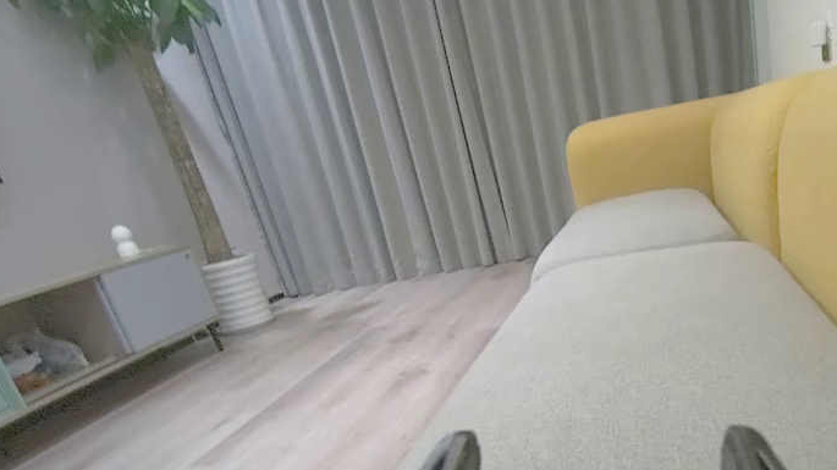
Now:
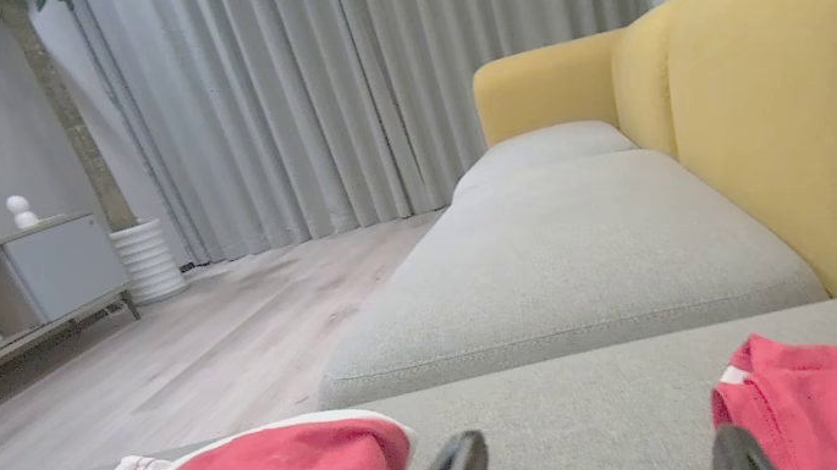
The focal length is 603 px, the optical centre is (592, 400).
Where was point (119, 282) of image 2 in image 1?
[206, 316]
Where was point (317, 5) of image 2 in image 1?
[423, 57]
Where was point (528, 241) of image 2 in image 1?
[607, 393]
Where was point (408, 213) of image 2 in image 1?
[491, 261]
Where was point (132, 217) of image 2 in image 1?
[229, 250]
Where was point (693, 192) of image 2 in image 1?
[809, 333]
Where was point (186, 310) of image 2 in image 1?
[266, 347]
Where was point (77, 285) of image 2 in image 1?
[166, 316]
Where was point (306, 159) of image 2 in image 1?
[398, 203]
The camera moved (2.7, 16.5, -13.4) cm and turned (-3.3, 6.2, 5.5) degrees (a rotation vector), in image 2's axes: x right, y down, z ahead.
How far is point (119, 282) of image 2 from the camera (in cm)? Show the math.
Match in image 1: (206, 316)
Lens distortion: too large to triangulate
Estimated depth ~ 256.7 cm
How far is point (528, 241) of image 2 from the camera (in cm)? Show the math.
Match in image 1: (607, 393)
Lens distortion: small
With the camera's turn undone = (607, 393) rotated by (3.3, -6.2, -5.5) degrees = (539, 360)
Parallax in y = 360 - 241 = 119 px
Pixels from centre = 360 - 400 = -40 px
Depth = (focal length * move down - pixels from centre * move ahead) / parallax = (603 * 16.5 - (-40) * (-13.4)) / 119 = (9949.5 - 536) / 119 = 9413.5 / 119 = 79.1 cm
